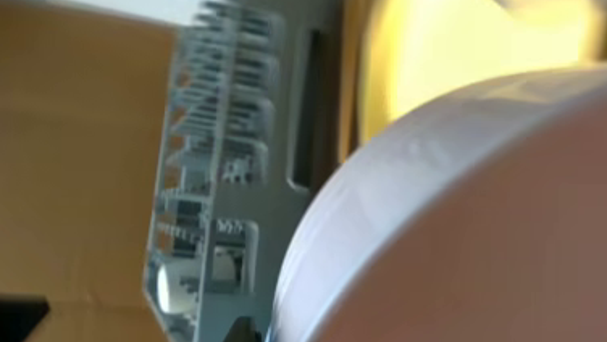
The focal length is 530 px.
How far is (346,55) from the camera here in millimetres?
438

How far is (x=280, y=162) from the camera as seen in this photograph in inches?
18.10

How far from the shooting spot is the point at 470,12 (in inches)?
11.66

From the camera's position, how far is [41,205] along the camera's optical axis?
99.0 cm

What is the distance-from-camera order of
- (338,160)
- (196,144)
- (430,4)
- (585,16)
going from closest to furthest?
(585,16)
(430,4)
(338,160)
(196,144)

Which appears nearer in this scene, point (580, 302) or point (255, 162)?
point (580, 302)

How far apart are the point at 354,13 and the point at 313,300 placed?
38.5cm

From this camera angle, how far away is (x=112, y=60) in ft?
3.462

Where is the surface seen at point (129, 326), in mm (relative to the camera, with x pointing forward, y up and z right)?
(1040, -316, -353)

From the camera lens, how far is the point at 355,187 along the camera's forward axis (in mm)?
96

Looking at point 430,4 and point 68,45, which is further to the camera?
point 68,45

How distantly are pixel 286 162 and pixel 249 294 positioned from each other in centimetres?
11.8

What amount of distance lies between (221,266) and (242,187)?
0.070m

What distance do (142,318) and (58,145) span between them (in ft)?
1.274

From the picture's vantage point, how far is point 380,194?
85 millimetres

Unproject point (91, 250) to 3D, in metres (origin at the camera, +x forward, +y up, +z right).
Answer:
(1.021, -0.160, -0.426)

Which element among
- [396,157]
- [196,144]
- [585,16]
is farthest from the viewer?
[196,144]

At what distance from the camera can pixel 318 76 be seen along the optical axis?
1.562 feet

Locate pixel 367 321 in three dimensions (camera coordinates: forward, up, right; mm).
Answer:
(120, -34, 14)

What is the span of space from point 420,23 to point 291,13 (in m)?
0.168

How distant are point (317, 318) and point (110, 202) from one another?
41.21 inches

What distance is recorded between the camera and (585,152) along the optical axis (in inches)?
4.46

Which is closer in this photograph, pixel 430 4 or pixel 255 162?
pixel 430 4
